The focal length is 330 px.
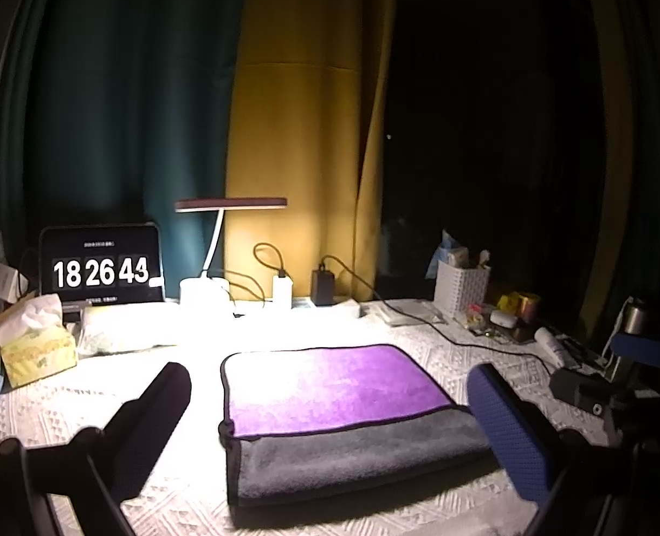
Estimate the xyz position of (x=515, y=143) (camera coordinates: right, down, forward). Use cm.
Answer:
(54.0, -36.3, 81.0)

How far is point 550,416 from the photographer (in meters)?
0.362

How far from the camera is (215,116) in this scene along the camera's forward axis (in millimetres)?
567

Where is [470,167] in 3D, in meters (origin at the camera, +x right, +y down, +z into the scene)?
(0.362, -0.261, 0.774)

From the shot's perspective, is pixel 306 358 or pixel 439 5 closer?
pixel 306 358

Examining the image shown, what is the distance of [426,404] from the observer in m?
0.403

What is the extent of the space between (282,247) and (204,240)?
16.0 centimetres

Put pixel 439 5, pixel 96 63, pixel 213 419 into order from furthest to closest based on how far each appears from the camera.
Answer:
pixel 439 5 > pixel 96 63 > pixel 213 419

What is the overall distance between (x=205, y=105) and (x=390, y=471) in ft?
2.128

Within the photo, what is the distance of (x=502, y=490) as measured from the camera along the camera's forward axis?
10.04 inches

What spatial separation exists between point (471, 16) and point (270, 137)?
27.29 inches

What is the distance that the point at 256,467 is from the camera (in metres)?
0.274

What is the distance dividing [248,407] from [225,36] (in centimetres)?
65.6

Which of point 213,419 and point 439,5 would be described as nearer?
point 213,419

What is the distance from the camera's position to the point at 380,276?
772 millimetres

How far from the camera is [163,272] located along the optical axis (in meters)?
0.600

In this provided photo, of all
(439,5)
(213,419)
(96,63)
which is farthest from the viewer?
(439,5)

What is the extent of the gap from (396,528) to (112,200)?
0.699 m

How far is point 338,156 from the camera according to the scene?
62.0 cm

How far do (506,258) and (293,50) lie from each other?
2.587 ft

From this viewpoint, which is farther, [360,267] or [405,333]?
[360,267]

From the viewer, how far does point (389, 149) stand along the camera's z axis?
0.693 m

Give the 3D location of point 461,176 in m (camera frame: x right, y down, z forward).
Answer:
(0.331, -0.232, 0.769)
